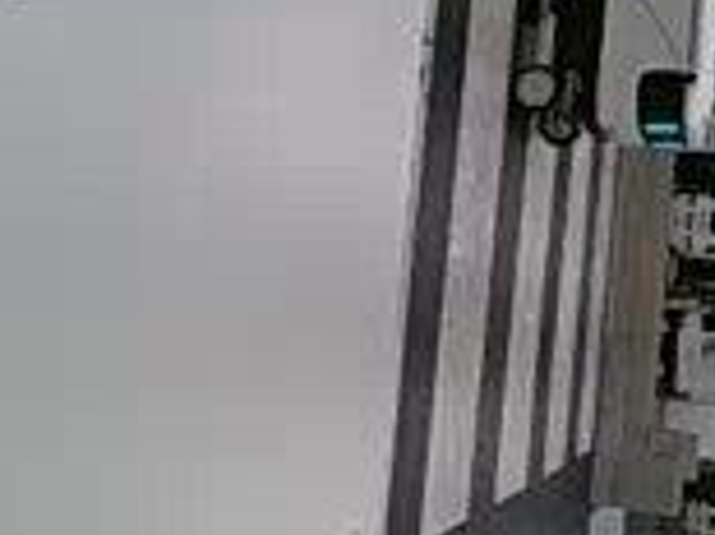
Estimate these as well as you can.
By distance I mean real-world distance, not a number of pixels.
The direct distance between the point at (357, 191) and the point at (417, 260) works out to 237 cm.
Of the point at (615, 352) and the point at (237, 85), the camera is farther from the point at (615, 352).
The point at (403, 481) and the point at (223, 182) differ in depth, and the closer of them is the point at (223, 182).
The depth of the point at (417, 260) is 290 cm.
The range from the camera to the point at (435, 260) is 305 cm.
